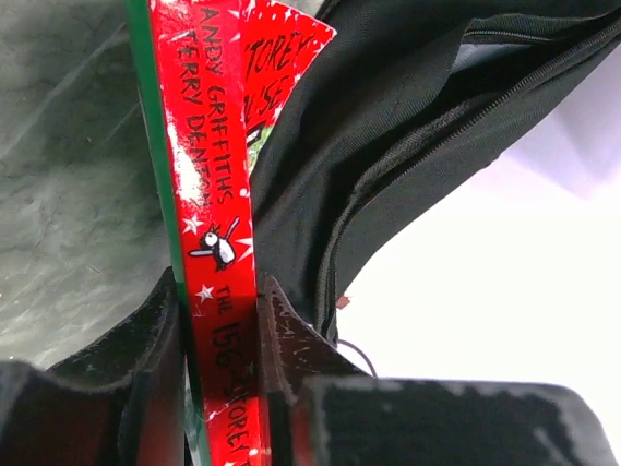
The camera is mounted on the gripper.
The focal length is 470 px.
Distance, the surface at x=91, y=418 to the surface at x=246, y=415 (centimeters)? 8.4
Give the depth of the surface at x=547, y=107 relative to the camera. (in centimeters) 25.8
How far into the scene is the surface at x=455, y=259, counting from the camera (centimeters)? 86.3
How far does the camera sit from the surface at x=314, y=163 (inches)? 9.2
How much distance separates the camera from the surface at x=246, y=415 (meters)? 0.126
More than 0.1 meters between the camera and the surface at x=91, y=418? Nope
